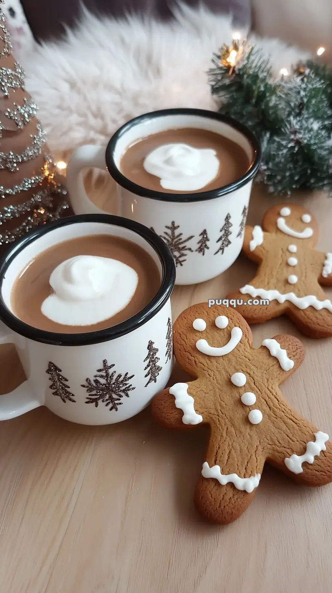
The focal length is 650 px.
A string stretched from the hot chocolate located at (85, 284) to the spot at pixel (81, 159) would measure 110 mm.
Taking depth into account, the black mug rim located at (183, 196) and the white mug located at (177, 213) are 13 mm apart.
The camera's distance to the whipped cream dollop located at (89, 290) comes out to 311 mm.
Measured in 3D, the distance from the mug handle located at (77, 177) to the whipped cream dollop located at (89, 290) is 115 mm.
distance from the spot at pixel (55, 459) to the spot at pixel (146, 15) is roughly 367 mm
